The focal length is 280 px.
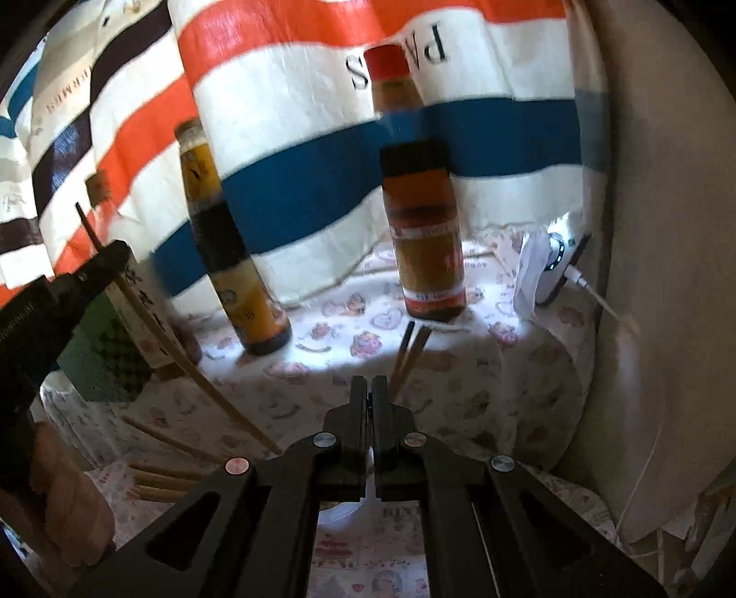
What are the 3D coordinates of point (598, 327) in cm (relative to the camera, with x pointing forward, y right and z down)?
(20.7, 22.4, 1.7)

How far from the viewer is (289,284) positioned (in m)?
0.201

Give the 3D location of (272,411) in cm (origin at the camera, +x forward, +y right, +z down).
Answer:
(26.8, -9.9, 10.4)

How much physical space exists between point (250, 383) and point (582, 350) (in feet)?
1.052

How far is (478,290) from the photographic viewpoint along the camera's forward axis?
0.280m

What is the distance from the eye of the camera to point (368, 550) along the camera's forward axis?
0.663 feet

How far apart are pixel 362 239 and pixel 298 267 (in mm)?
60

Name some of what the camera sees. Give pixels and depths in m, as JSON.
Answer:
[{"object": "cup", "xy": [343, 511], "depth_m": 0.170}]

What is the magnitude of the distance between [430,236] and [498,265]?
130 mm

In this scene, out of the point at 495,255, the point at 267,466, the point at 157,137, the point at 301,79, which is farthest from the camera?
the point at 495,255

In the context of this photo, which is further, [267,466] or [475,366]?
[475,366]

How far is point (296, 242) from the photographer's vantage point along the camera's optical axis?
0.608 feet

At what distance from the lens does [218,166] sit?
0.162 meters

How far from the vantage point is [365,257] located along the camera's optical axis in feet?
0.757

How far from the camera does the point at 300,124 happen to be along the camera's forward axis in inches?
5.98

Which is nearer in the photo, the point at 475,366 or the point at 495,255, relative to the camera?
the point at 475,366

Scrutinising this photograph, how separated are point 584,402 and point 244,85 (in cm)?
39.9

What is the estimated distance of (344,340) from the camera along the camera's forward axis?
26.7 centimetres
